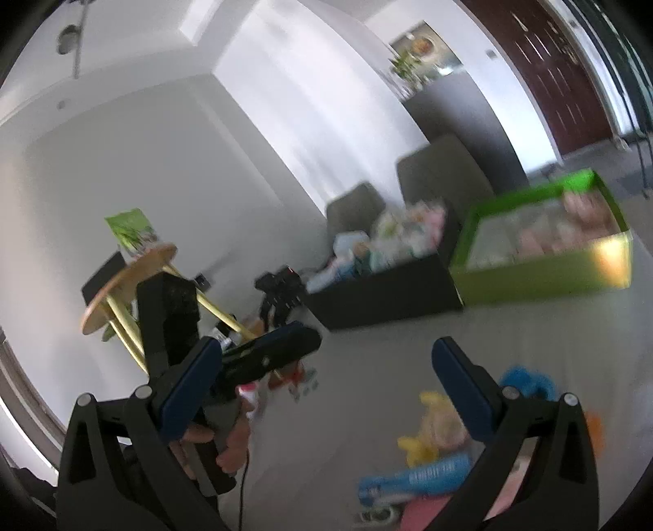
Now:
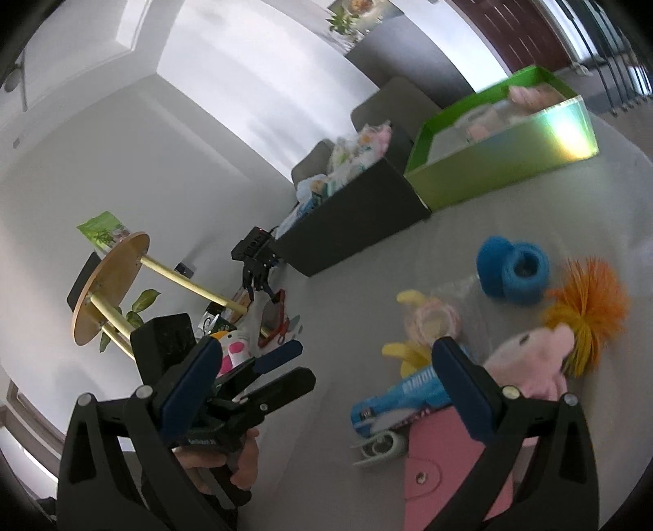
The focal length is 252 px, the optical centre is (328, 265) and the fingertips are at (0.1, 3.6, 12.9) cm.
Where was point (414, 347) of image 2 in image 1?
[426, 445]
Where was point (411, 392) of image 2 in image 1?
[415, 481]
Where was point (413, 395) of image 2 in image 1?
[416, 484]
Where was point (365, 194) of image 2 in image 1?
[408, 279]
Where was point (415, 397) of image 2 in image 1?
[418, 486]
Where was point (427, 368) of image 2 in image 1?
[433, 466]
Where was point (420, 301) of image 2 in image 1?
[439, 405]
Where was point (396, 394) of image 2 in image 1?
[402, 480]
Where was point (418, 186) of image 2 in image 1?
[460, 282]
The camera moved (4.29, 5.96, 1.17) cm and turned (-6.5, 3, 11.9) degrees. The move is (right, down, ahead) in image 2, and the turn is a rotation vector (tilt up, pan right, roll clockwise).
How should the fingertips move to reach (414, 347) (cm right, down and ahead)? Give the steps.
In image 1: (426, 445)
Lens distortion: too large to triangulate
Depth ≈ 19.7 cm
Right of the camera ≈ 7.3 cm
Down from the camera ≈ 7.0 cm
From the fingertips = (right, down, depth) - fingertips = (7.3, 7.0, 19.7) - (0.1, 3.6, 12.9) = (7.2, 3.4, 6.8) cm
Would the fingertips close on that exact spot? no
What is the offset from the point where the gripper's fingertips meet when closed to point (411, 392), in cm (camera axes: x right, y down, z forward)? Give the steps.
In image 1: (415, 481)
Lens distortion: too large to triangulate
Depth ≈ 15.9 cm
Right of the camera ≈ 6.0 cm
Down from the camera ≈ 9.2 cm
From the fingertips = (right, down, depth) - fingertips = (6.0, 9.2, 15.9) - (0.1, 3.6, 12.9) = (5.9, 5.6, 3.0) cm
Would the fingertips close on that exact spot? no
